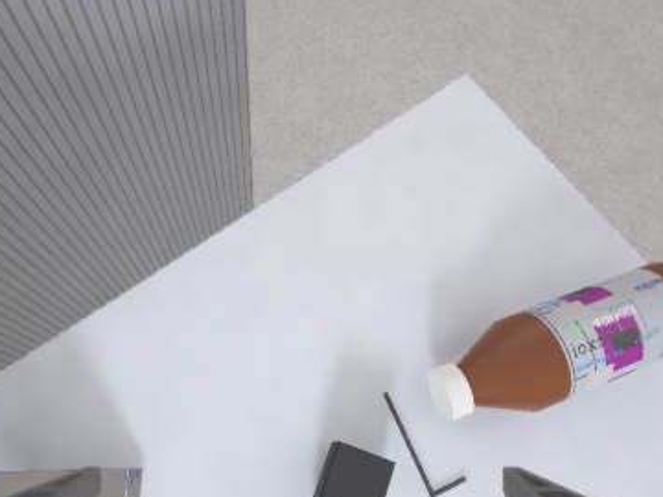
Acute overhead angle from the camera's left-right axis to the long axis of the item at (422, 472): 66°
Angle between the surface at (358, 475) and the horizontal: 0°
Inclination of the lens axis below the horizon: 68°
